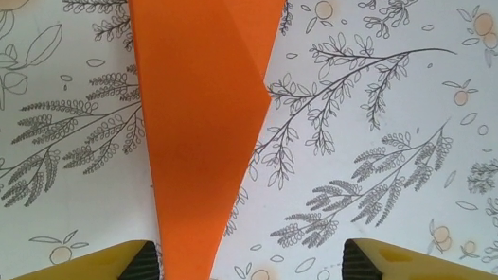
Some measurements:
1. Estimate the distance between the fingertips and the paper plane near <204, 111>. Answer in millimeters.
80 millimeters
